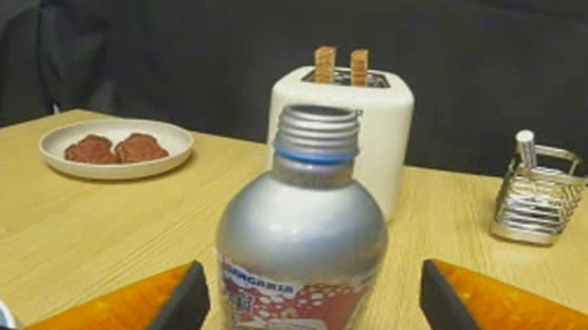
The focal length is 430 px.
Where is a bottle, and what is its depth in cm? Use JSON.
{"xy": [299, 239], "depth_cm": 15.0}
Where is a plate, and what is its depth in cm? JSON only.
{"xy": [100, 128], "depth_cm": 56.4}
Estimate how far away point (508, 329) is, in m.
0.094
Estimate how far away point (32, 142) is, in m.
0.521
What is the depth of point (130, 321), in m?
0.103
